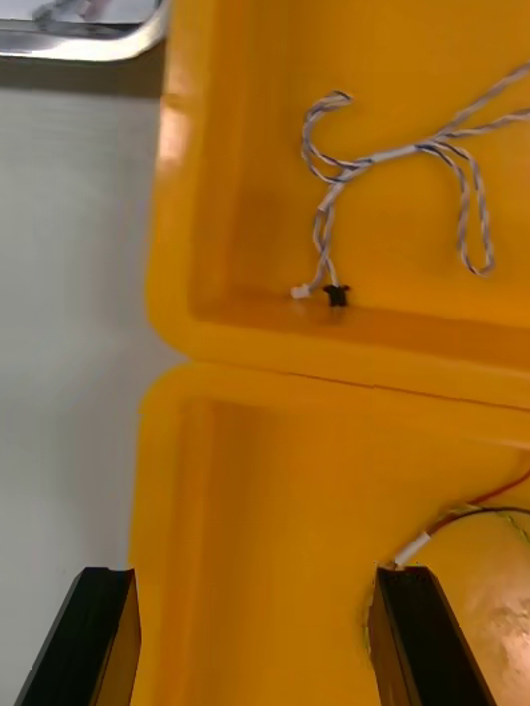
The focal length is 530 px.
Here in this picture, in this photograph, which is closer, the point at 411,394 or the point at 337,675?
the point at 411,394

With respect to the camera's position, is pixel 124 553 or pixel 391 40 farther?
pixel 124 553

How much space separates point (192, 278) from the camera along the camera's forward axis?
198mm

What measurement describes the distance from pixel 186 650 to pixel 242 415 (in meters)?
0.15

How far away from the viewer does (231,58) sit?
209 millimetres

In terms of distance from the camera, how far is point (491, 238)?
0.24 metres

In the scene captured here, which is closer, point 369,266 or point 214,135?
point 214,135

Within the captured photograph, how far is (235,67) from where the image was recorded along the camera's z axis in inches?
8.71

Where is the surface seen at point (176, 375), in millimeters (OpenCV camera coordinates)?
(-34, 9, 205)

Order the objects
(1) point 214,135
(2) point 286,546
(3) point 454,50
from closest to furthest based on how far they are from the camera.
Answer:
(1) point 214,135 < (3) point 454,50 < (2) point 286,546

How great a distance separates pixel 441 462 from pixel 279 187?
0.16 metres

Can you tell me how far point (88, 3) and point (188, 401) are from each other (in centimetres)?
19.4

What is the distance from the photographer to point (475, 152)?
232 mm

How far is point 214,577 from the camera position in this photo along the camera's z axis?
0.984 ft

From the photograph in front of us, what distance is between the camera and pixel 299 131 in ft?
0.78

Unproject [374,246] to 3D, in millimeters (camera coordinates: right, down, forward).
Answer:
(52, -50, 247)

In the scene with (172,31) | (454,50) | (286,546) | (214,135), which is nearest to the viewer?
(172,31)

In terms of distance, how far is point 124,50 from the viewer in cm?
22.6

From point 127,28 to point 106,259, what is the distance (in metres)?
0.11

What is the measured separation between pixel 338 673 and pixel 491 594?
0.10 metres

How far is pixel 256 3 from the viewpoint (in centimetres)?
22.5

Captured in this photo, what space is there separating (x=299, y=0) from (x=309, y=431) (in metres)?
0.20

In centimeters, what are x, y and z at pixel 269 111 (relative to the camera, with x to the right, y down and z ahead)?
(0.2, -11.2, 23.8)
